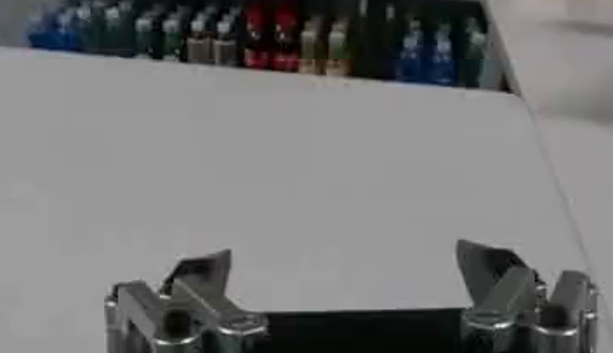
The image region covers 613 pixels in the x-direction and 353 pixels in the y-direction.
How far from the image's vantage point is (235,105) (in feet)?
1.975

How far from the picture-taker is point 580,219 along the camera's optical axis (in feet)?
1.463

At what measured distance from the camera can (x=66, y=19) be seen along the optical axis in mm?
1507

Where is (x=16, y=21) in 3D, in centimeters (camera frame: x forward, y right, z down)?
(187.4, -94.0, -50.2)

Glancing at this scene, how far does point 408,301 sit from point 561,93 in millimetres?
406

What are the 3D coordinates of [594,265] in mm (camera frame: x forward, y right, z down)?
(402, 205, 63)

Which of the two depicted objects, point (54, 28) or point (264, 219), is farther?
point (54, 28)

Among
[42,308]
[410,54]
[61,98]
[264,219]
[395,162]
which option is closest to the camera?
[42,308]

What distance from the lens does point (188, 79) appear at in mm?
656

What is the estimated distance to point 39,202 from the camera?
0.455 m

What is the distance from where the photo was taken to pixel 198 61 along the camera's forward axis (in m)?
1.498

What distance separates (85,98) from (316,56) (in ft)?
2.960

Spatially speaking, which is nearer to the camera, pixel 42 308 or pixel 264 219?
pixel 42 308

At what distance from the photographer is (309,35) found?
142.5 cm

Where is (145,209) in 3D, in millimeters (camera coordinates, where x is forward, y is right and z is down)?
(448, -123, 25)

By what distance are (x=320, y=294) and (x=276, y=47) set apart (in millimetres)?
1150

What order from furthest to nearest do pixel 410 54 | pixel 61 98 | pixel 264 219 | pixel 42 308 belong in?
pixel 410 54 > pixel 61 98 > pixel 264 219 > pixel 42 308

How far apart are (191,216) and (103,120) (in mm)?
187

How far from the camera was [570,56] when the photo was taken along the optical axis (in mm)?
757

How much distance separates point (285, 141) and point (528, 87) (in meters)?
0.315

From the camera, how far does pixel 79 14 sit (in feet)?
4.876

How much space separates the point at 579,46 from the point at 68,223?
27.73 inches
